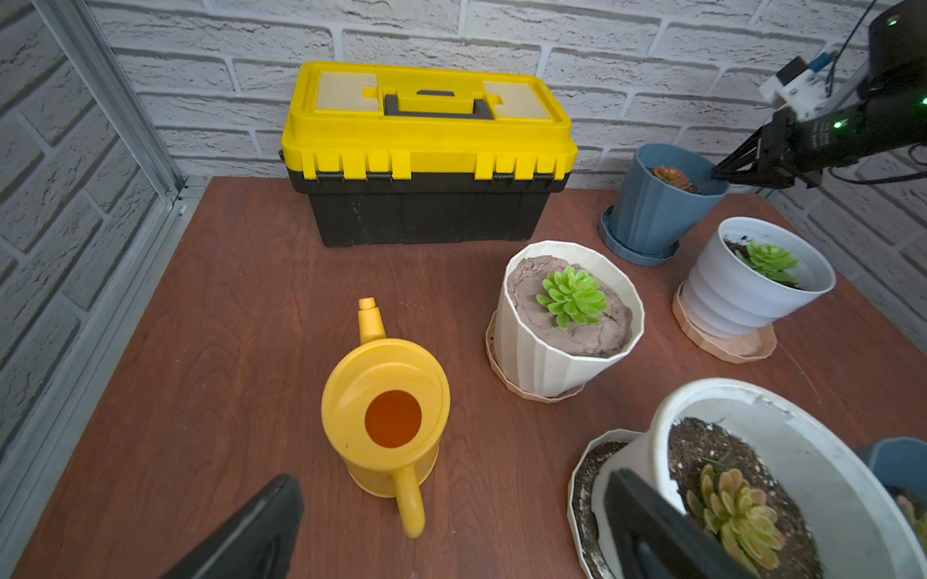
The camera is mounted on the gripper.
Could you work out how far sideways the hand needs to shift to line up with the toolbox at (426, 199), in centimeters? Number only. Use signs: + is right. -> -4.1
In the wrist image, what vertical offset does the toolbox at (426, 199) have from the end effector's pointing axis, in centimeters? Number only. Use signs: + is down. -> -0.1
I need the distance between the fingertips and the yellow watering can at (360, 380). Measure in centimeters. Number only. -> 16.9
Given the gripper's current pointing direction, how far ahead of the fingertips is the toolbox at (426, 199), in centimeters? Number only. -> 38.6
